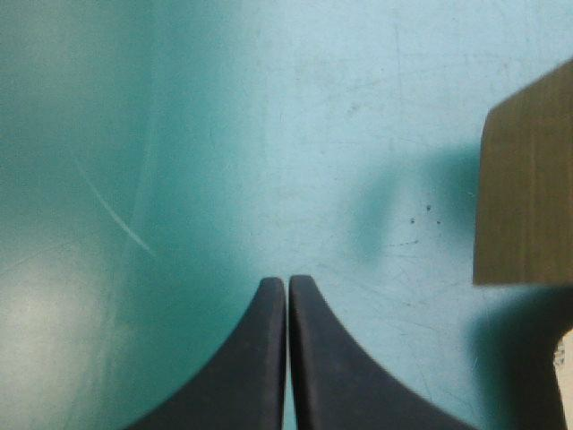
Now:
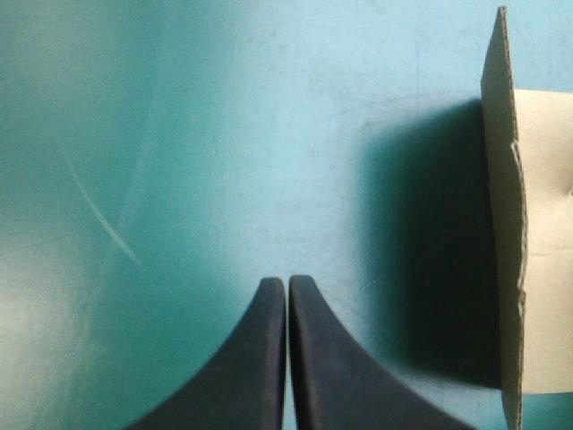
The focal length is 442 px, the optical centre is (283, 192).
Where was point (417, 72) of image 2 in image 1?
[398, 53]
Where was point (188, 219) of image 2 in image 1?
[194, 211]
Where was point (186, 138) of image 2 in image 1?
[186, 136]
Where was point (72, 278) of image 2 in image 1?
[95, 272]
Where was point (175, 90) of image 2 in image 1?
[171, 92]
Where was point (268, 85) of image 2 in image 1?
[257, 80]
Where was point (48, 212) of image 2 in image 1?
[68, 215]
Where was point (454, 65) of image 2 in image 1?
[433, 43]
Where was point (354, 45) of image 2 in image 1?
[336, 33]
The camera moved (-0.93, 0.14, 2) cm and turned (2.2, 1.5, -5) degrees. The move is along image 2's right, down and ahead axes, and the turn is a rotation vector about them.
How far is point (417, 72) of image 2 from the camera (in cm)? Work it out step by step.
In image 1: (398, 53)
Lens distortion: small
Corrected for the turn = (398, 53) rotated by (-2.2, -1.5, 5) degrees = (395, 82)
Shift in x = 395 - 417 = -22 px
Pixels from centre = 395 - 283 = 112 px
Depth = (focal length · move right - pixels from centre · move ahead) / shift = (442 · (-0.93) - 112 · 2) / (-22) = (-411.06 - 224) / (-22) = -635.06 / (-22) = 28.9 cm
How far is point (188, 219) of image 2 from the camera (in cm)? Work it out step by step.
In image 1: (194, 211)
Lens distortion: small
Corrected for the turn = (194, 211) rotated by (-2.2, -1.5, 5) degrees = (180, 220)
Shift in x = 180 - 188 = -8 px, too small to triangulate
Depth ≈ 23.9 cm
